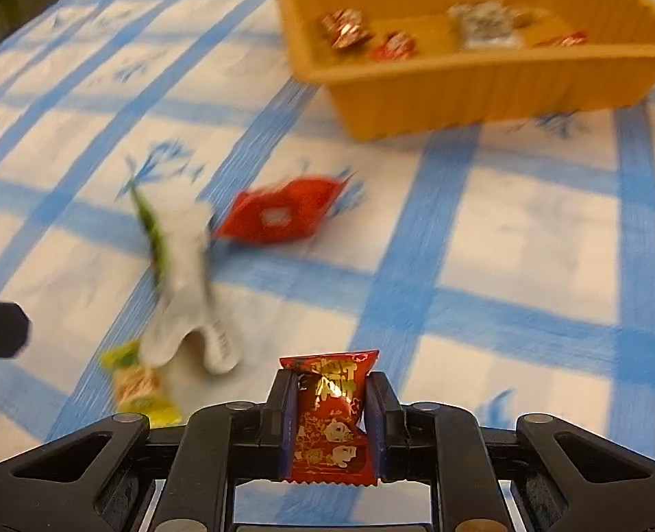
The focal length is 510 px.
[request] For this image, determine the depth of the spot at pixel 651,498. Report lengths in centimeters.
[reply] It's 5.7 cm away.
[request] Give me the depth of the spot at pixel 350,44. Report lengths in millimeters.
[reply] Around 376 mm.
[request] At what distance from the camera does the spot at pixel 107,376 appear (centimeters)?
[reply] About 23.1 cm.
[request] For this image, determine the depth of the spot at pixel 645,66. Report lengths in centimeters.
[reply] Depth: 26.6 cm.
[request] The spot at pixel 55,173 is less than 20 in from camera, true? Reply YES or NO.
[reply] YES
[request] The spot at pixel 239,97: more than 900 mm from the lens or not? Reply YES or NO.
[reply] NO
